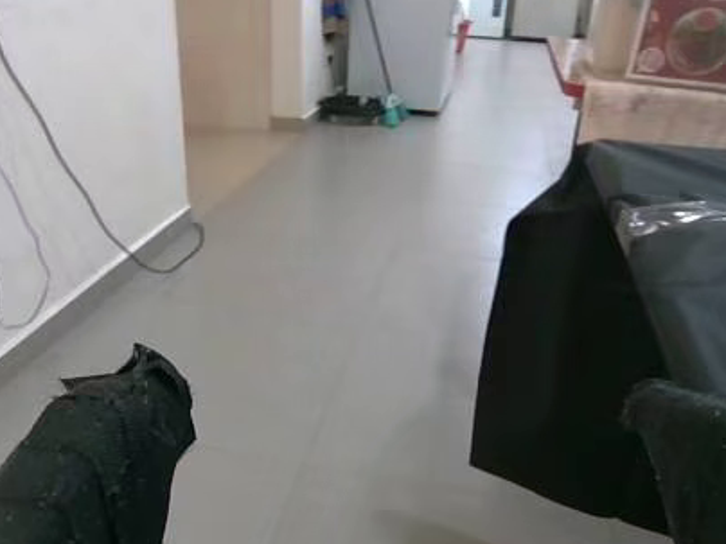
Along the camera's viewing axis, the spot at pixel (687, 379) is 33 cm out.
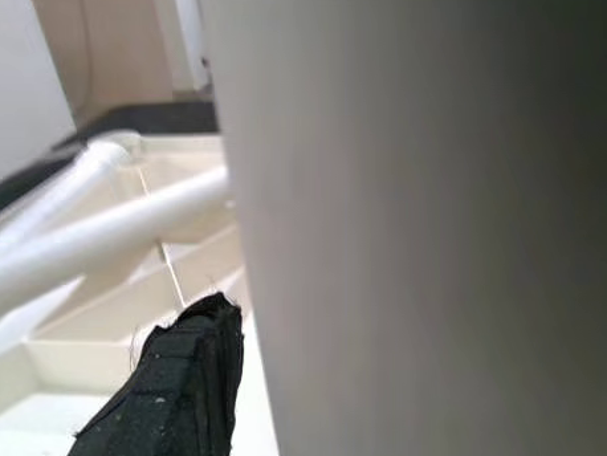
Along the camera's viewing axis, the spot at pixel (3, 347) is 29 cm out.
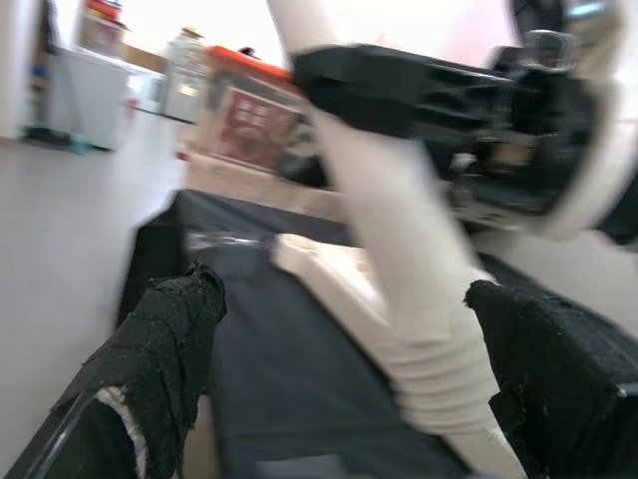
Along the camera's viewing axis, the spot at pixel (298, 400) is 29 cm out.
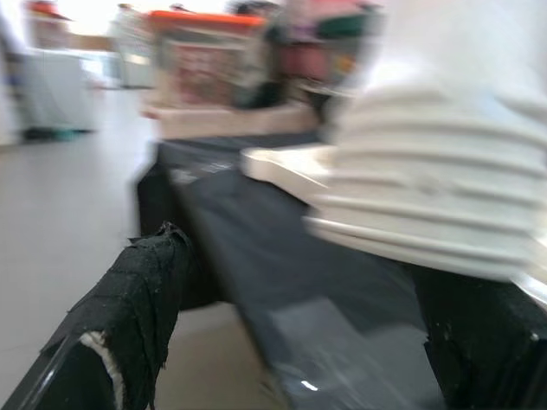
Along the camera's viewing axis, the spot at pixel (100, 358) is 6 cm out.
